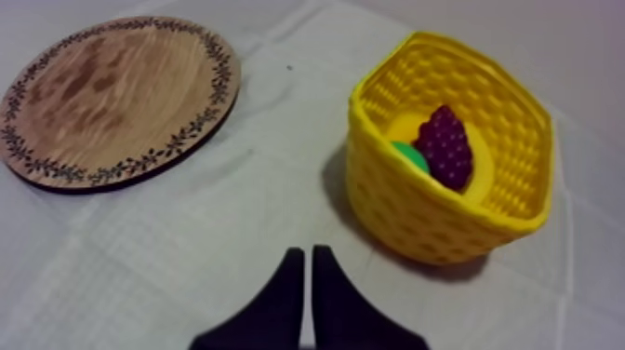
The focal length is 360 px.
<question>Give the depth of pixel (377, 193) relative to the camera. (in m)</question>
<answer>Pixel (377, 193) sits about 0.261 m away.</answer>
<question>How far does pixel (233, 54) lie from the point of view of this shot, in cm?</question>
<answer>Estimated at 40.3 cm.</answer>
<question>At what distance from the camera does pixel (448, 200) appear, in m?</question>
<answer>Approximately 0.219 m.</answer>
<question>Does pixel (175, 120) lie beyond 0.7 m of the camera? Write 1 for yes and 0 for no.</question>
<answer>0</answer>
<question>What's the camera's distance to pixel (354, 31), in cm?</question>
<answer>It's 51.6 cm away.</answer>
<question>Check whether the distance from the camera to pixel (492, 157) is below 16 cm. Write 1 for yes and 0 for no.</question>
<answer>0</answer>
